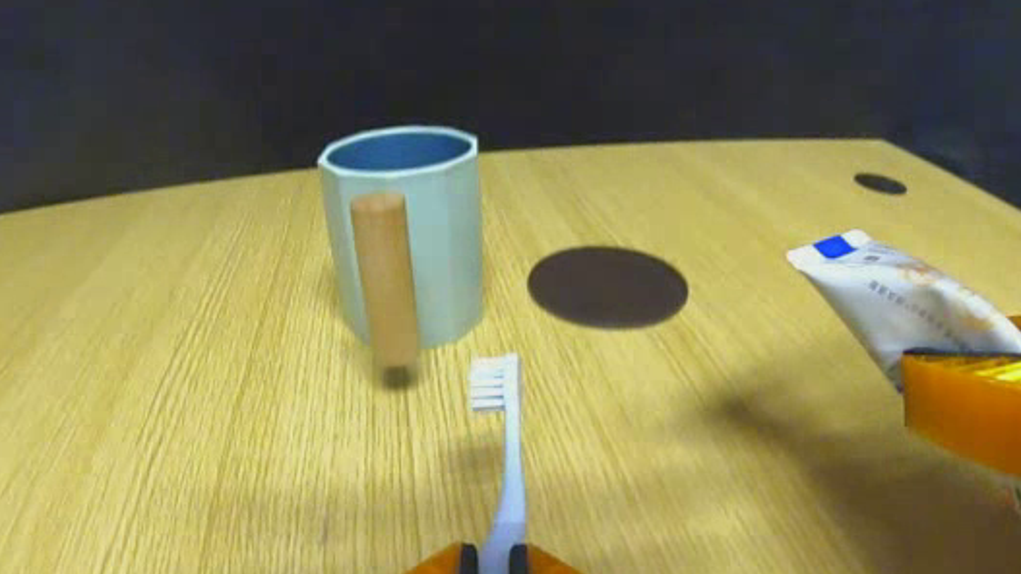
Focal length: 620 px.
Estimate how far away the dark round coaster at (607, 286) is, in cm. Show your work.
Real size ≈ 10.5 cm
Opposite edges: (527, 288), (688, 288)
Size in the image = 688 − 527 = 161 px
Depth = focal length × real size / size in the image = 620 × 10.5 / 161 = 40.4 cm
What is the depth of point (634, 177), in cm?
54.6
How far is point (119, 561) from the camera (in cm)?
21.4
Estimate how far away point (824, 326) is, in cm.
34.3
